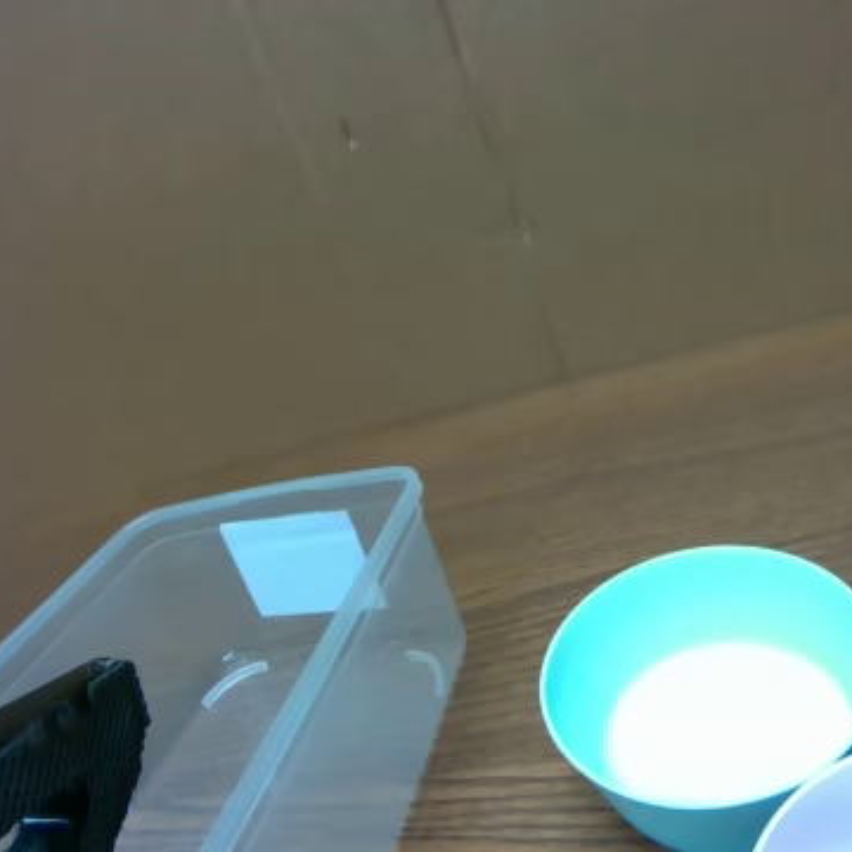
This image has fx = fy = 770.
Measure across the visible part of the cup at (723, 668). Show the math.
Real size ~ 11.6 cm
Edge pixels: (600, 786), (824, 572)
Size in the image = sqrt((824 - 600)**2 + (786 - 572)**2) = 310 px
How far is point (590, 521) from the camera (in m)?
0.45
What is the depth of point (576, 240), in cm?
57.7
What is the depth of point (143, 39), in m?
0.55
